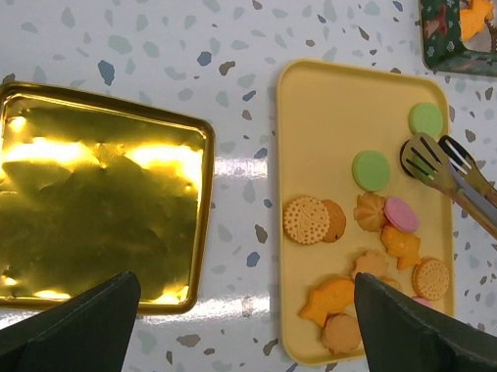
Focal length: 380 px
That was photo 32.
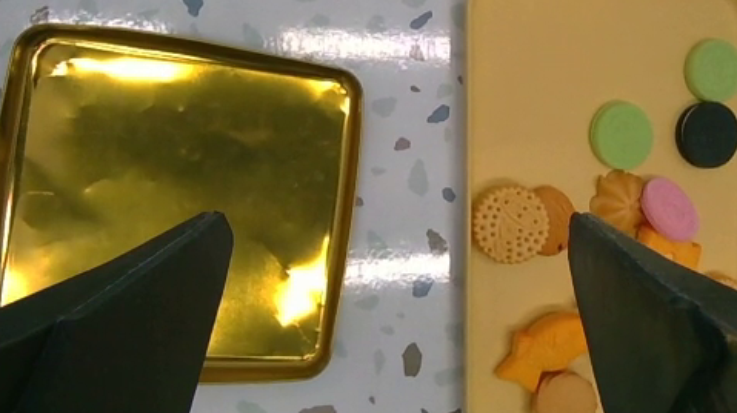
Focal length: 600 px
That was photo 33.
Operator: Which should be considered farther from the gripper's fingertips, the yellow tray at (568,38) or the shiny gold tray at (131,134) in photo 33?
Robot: the yellow tray
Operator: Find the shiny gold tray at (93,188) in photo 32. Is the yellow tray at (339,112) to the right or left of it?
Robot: right
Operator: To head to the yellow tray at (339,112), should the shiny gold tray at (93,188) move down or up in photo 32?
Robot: up
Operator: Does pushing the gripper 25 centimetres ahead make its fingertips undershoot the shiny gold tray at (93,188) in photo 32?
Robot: no
